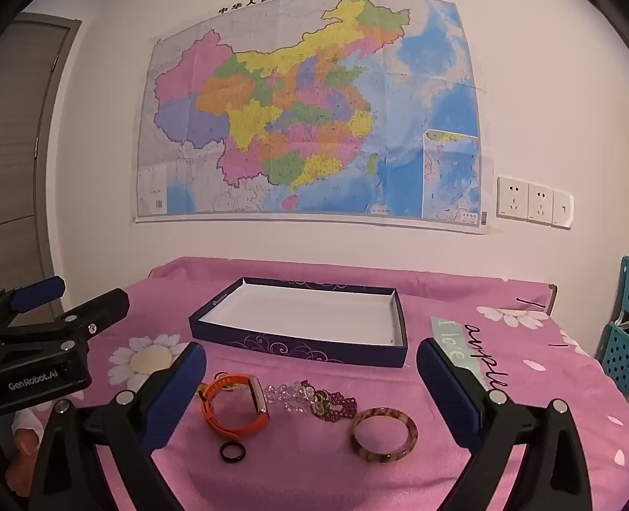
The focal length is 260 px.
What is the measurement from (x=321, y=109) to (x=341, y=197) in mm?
201

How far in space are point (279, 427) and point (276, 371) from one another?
89mm

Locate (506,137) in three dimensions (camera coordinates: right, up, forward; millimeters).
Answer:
(429, 272, 420)

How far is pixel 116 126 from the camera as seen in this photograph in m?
0.617

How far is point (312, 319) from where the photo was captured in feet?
1.335

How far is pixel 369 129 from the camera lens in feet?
1.593

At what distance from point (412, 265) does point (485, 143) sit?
0.328m

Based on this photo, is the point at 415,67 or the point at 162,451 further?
the point at 415,67

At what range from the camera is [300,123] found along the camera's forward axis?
51.1cm

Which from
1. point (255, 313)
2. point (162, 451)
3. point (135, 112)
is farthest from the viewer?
point (135, 112)

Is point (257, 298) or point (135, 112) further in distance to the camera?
point (135, 112)

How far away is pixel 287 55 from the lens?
47.7 centimetres

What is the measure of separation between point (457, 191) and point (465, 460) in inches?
19.29

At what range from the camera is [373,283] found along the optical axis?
0.532 meters

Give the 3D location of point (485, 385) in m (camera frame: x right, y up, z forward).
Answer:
(0.207, -0.151, 0.231)

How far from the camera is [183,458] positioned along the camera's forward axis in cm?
14.7

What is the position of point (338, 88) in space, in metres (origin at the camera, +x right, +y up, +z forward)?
(0.053, 0.364, 0.476)

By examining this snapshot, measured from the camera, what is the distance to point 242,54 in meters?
0.493

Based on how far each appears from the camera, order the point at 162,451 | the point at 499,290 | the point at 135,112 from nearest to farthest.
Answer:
1. the point at 162,451
2. the point at 499,290
3. the point at 135,112

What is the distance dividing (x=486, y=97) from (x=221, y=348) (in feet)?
2.350

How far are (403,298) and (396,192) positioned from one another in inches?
8.46

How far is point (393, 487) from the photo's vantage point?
131 mm

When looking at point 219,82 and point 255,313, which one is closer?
point 255,313
